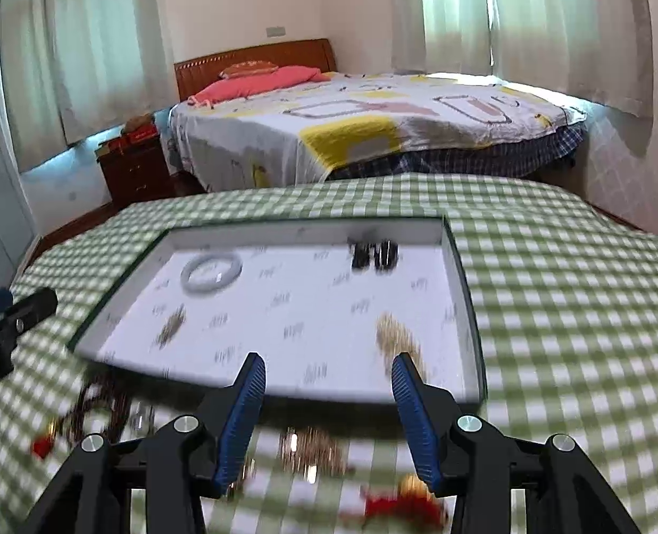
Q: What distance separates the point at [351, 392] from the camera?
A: 21 cm
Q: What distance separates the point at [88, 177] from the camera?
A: 193 cm
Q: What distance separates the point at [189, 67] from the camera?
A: 197 cm
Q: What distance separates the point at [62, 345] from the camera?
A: 27 cm
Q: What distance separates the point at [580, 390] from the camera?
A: 17 cm
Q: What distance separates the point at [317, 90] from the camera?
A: 139 cm
